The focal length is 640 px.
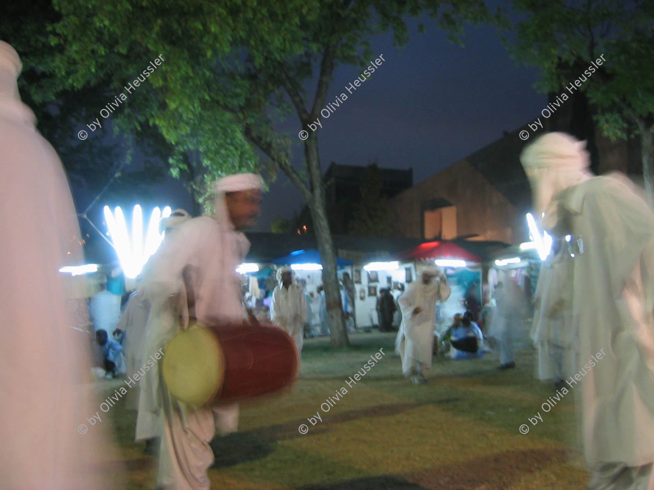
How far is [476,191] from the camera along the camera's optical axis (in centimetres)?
3410

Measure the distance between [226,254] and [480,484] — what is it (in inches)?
100

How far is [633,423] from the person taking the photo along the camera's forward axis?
8.48 feet

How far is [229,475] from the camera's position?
17.0 ft

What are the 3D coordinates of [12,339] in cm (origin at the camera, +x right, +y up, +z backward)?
(-84, -25, -172)

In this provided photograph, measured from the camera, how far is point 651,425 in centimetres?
256

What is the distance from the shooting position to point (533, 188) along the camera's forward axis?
11.1 feet

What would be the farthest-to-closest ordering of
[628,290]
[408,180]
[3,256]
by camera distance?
[408,180]
[628,290]
[3,256]

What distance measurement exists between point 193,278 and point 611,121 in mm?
14721

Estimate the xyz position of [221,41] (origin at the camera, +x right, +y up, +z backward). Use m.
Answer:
(-2.07, 4.01, -12.62)

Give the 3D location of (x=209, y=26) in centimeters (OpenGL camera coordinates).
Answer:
(-226, 421, -1236)

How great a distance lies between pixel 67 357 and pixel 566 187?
7.97ft

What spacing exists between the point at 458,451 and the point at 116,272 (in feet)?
41.0

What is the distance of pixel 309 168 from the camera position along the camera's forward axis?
51.2 feet

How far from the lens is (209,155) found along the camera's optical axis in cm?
1534

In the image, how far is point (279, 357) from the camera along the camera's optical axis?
3202 mm

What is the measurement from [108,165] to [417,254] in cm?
1347

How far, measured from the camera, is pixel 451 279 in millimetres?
20890

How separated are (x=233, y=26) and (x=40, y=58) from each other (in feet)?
19.6

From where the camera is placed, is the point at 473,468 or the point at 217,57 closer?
the point at 473,468

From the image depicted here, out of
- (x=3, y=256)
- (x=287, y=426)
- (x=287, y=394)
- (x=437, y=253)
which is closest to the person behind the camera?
(x=3, y=256)

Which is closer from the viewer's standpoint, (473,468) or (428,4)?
(473,468)

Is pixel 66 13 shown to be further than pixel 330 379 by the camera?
Yes
